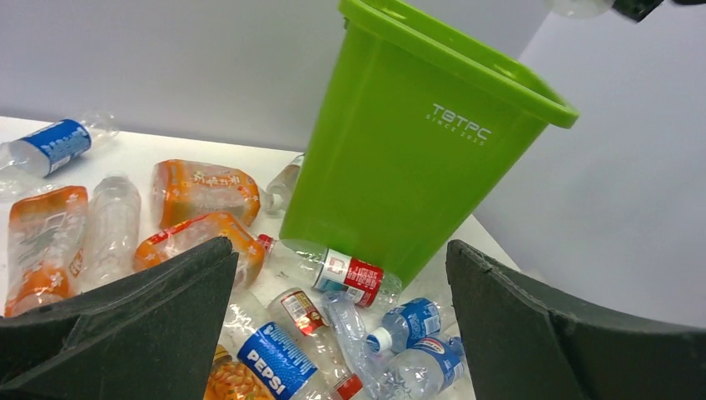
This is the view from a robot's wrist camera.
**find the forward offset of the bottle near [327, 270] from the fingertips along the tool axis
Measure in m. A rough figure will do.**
0.17 m.

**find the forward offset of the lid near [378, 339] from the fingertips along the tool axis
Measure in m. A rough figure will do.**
0.08 m.

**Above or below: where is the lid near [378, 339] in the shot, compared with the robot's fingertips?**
Below.

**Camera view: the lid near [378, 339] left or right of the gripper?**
Right.

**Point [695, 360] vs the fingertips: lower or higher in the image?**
Lower.

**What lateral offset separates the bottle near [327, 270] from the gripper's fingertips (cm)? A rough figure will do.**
Left: 3 cm.

